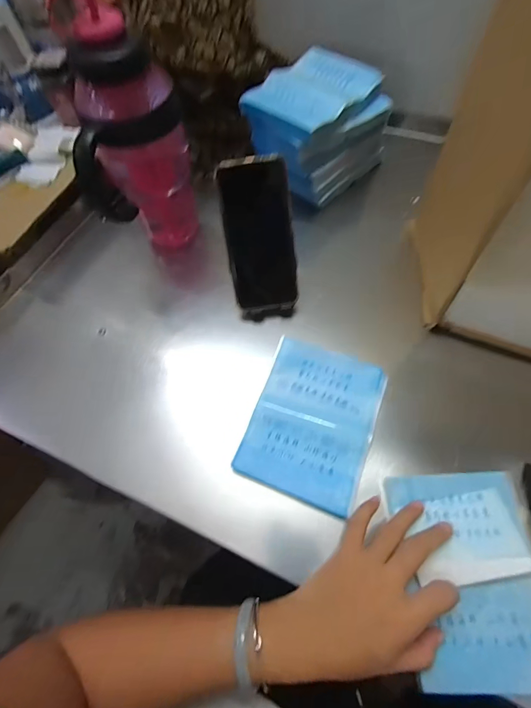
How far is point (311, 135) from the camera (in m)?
0.448
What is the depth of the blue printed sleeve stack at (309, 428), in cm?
36.7
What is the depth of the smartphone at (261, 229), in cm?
39.5
